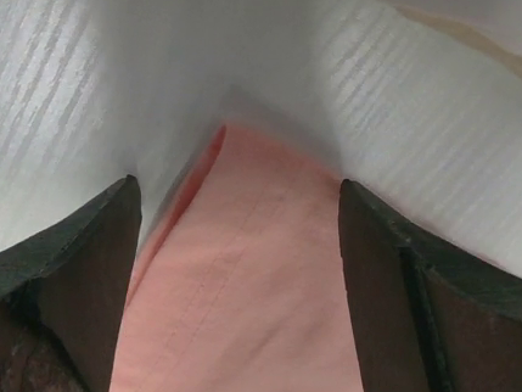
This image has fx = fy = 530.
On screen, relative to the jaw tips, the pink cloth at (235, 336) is lower.
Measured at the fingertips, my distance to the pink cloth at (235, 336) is 6 centimeters.
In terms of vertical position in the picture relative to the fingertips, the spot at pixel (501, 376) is further down.
